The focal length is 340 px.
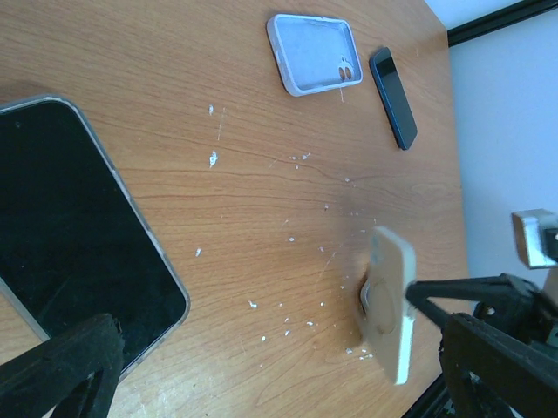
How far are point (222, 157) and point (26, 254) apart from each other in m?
0.146

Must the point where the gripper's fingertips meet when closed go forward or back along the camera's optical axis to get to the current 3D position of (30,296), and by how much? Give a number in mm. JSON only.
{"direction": "forward", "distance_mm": 66}

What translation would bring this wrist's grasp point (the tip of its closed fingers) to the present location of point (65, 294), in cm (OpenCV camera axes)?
(-10.8, 0.8, 7.6)

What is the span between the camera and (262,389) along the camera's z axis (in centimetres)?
27.9

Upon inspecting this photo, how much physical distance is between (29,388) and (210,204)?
19.7 cm

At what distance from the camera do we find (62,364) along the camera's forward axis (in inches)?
2.77

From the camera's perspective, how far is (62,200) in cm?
17.3

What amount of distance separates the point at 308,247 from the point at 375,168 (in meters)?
0.183

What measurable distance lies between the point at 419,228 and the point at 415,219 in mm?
21

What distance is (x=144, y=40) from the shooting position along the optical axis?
0.225 m

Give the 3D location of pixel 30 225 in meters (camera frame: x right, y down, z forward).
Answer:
(-0.118, 0.007, 0.163)

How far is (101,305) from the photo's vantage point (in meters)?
0.184

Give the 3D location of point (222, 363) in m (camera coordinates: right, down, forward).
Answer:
(-0.040, 0.114, 0.252)

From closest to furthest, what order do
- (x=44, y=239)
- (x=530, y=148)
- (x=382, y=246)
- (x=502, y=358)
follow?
(x=502, y=358) → (x=44, y=239) → (x=382, y=246) → (x=530, y=148)

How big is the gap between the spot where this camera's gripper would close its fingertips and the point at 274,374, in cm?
22.2

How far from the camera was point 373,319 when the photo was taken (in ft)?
1.207

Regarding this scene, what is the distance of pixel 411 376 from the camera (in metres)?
0.491

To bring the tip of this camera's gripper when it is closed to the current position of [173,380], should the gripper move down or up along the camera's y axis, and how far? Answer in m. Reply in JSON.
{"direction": "down", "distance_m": 0.077}

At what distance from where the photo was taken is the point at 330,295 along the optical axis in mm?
358

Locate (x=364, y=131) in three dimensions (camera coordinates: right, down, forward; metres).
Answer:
(0.116, -0.103, 0.445)

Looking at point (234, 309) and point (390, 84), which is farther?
point (390, 84)

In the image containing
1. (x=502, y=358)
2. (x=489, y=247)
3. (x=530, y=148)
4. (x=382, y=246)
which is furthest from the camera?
(x=489, y=247)

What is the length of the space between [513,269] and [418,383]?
0.392 m

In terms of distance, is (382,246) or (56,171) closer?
(56,171)

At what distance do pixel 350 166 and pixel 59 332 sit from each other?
0.333 meters

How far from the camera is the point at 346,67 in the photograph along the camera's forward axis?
41.4 centimetres
